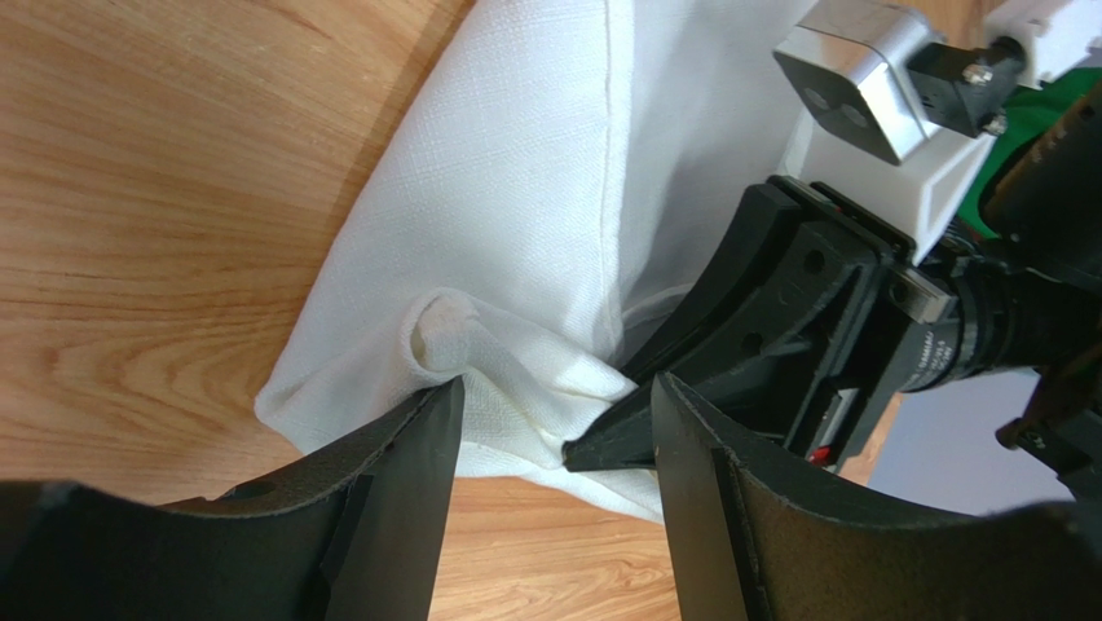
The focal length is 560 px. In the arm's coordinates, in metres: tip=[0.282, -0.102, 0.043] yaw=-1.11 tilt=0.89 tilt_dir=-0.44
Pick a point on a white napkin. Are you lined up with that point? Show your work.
White napkin: pixel (598, 123)
Going straight down, the gripper lands at: (516, 364)
Error right in the image ≈ 0.045 m
Error up in the image ≈ 0.065 m
Image right, in the arm's axes = (cos(yaw), sin(yaw)) = (cos(-1.11), sin(-1.11)) = (0.445, -0.896)
Image up, in the arm's axes = (-sin(yaw), cos(yaw)) = (0.896, 0.445)
Move = error right × image right + error up × image up = 0.045 × (0.445, -0.896) + 0.065 × (0.896, 0.445) = (0.078, -0.011) m
New position = tip + move = (0.282, -0.102) + (0.078, -0.011) = (0.360, -0.113) m
Distance to move = √(0.078² + (-0.011)²) = 0.079 m
Lined up (within 0.02 m)? 0.079 ≥ 0.02, so no
